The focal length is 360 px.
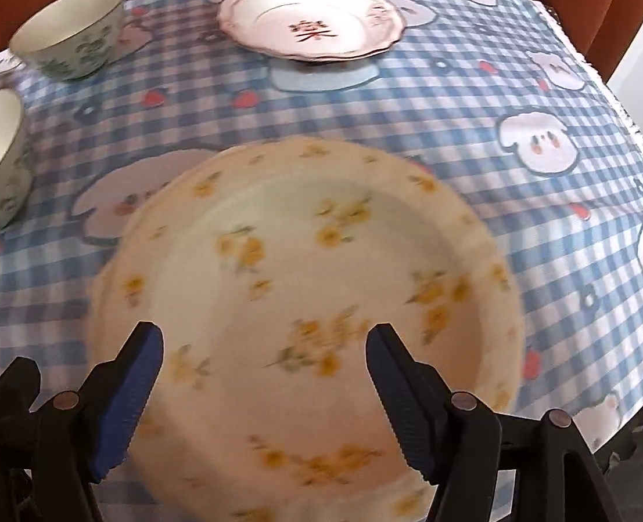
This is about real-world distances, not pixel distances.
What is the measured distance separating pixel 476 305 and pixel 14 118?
306 millimetres

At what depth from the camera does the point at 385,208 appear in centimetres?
18.6

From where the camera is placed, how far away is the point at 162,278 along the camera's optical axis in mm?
155

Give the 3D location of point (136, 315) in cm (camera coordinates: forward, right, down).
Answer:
(14.6, -8.3, 2.6)

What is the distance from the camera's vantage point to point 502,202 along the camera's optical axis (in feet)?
0.796

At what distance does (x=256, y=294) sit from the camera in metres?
0.187

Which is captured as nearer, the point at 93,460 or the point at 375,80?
the point at 93,460

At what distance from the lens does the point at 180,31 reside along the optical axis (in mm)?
298

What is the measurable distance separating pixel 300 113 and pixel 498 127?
17.9cm

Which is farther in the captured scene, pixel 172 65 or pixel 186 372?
pixel 172 65

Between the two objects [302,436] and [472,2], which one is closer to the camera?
[302,436]

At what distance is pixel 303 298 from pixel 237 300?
0.114 ft

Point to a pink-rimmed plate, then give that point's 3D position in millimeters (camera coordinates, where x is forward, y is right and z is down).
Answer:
(313, 17), at (310, 1, -251)

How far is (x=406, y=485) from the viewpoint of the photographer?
0.130m

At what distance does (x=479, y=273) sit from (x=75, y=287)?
23.5 centimetres

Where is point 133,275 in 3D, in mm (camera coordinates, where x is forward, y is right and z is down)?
(153, -89, 8)

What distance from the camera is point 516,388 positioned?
15.1 centimetres

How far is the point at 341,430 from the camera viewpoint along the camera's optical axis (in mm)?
165
